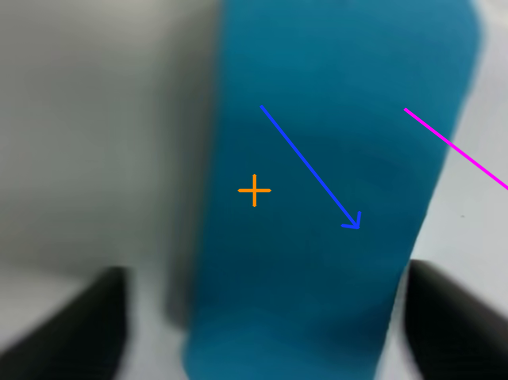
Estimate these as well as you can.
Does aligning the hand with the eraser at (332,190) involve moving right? yep
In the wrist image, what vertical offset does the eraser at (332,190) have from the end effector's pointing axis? up by 3.0 centimetres
